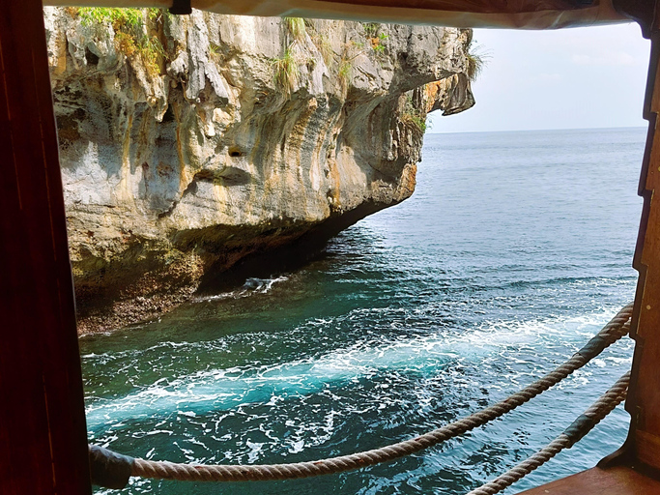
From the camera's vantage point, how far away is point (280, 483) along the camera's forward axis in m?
6.69

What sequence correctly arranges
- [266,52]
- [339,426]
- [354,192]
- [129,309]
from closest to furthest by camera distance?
[339,426] < [266,52] < [129,309] < [354,192]

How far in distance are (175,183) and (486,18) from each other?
902 centimetres

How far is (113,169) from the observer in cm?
966

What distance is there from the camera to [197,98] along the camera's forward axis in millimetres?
9086

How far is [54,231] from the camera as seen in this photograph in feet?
3.34

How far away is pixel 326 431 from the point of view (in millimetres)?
7692

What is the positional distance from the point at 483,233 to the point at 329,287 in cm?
1192

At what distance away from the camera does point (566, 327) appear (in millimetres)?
11879

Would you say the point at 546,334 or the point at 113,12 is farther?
the point at 546,334

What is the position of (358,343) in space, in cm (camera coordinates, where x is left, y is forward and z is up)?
(-53, 1076, -175)

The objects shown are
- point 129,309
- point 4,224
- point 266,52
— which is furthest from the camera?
point 129,309

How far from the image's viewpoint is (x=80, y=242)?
963 cm

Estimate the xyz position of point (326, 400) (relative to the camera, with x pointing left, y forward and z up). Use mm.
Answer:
(55, 8524, -2202)

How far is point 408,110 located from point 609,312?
6565 millimetres

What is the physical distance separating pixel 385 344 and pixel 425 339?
89 centimetres

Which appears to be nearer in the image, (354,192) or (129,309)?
(129,309)

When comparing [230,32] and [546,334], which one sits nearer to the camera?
[230,32]

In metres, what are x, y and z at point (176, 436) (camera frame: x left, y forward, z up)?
(1.93, 7.47, -2.38)

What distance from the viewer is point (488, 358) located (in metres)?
10.3

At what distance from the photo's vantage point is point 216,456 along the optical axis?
7.02 meters

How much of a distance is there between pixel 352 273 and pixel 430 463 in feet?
27.6

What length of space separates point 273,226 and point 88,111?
442cm
